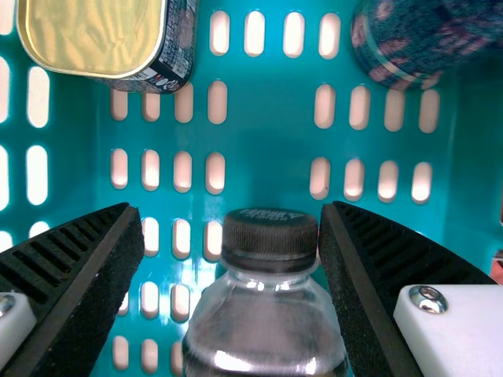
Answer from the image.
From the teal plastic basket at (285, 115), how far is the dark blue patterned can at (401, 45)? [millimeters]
62

